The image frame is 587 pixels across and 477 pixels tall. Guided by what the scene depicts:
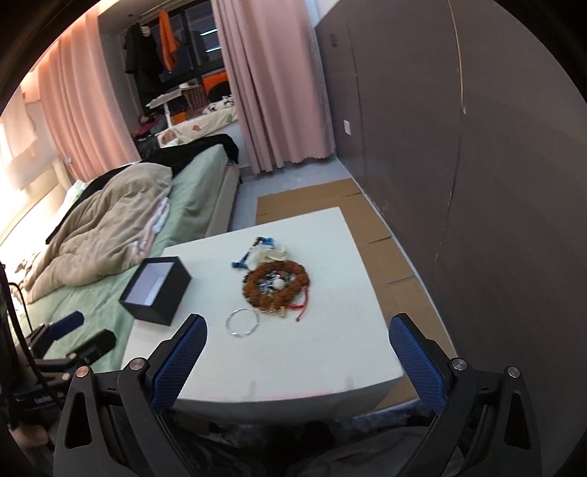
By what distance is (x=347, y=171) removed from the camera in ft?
5.25

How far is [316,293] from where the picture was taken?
0.34 meters

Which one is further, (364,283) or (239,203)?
(239,203)

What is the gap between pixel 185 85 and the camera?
57.63 inches

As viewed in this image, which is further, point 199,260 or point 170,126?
point 170,126

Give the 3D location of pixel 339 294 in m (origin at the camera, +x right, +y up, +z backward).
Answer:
(0.063, -0.062, -0.324)

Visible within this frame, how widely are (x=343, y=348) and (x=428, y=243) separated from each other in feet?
2.06

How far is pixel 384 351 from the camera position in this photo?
24.3 centimetres

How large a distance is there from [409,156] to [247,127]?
4.179 feet

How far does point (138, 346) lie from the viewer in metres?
0.31

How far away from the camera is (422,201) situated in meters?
0.69

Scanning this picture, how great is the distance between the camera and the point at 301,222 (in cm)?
47.5

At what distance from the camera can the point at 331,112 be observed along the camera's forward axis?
5.082 ft

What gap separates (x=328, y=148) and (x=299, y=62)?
765 mm

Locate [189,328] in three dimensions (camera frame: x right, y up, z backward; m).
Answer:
(-0.049, -0.035, -0.092)

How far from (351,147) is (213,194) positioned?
926 millimetres

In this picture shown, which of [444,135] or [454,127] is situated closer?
[454,127]
